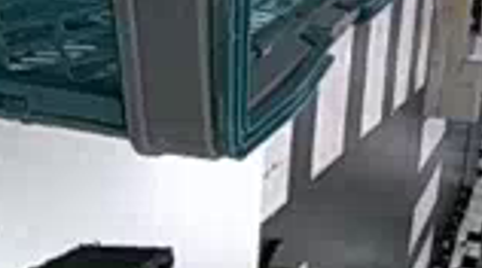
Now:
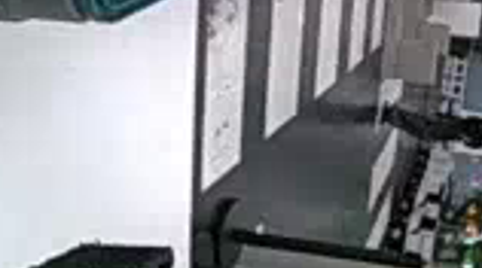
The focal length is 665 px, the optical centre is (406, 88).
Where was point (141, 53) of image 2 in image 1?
hidden
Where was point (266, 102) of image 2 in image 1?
[314, 141]
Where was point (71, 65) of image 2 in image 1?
hidden
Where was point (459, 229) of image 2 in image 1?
out of view
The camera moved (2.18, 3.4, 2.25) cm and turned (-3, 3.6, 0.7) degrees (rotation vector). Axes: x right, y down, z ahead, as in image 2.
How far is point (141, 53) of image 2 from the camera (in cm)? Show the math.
Same point in image 1: hidden, so can't triangulate
Estimated depth ~ 55.0 cm
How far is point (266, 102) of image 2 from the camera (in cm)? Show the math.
Same point in image 1: (314, 141)
Lens distortion: small
With the camera's turn undone = (314, 141) rotated by (3, -3.6, -0.7) degrees = (272, 108)
Disparity in x = 272 - 266 = 6 px, too small to triangulate
Estimated depth ~ 328.1 cm
